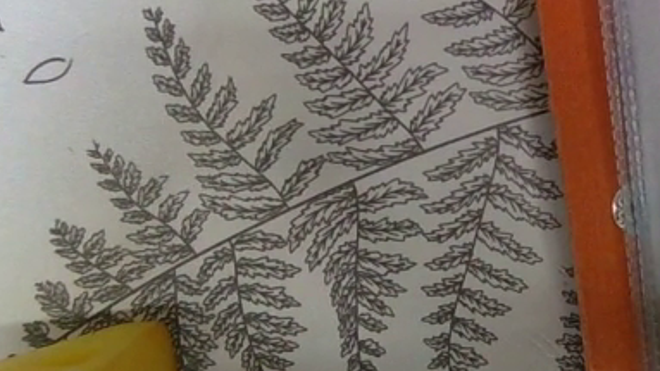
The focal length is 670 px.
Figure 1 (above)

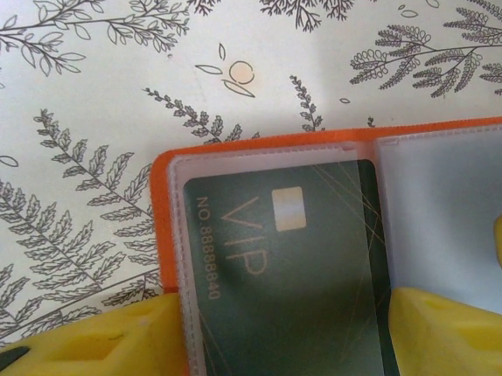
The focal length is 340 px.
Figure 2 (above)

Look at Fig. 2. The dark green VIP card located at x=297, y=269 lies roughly 0.013 m from the fingertips.
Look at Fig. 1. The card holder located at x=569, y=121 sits 0.038 m from the gripper's fingertips.
